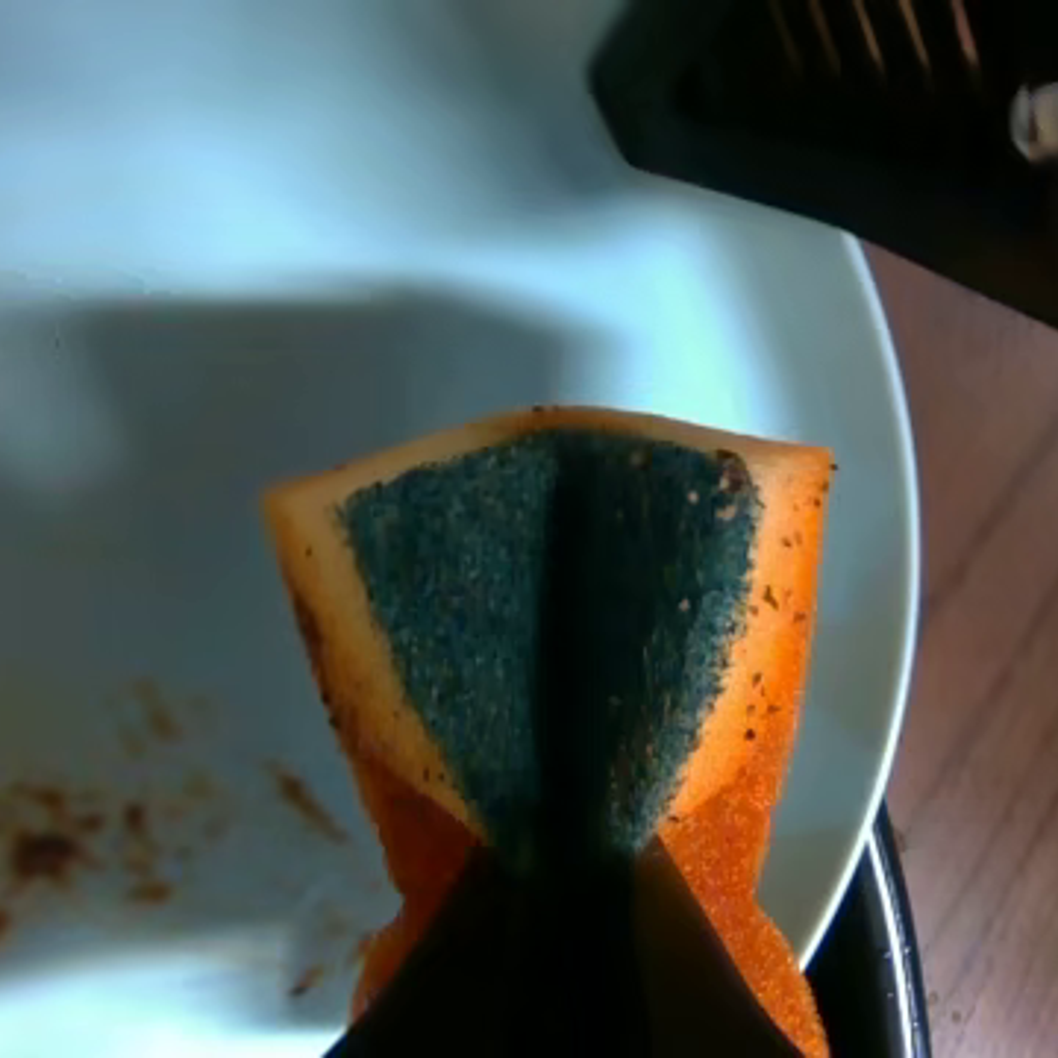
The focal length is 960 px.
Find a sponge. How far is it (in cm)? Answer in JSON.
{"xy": [548, 568], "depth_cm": 7.9}
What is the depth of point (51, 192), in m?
0.116
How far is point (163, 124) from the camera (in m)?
0.118
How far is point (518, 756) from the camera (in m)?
0.077
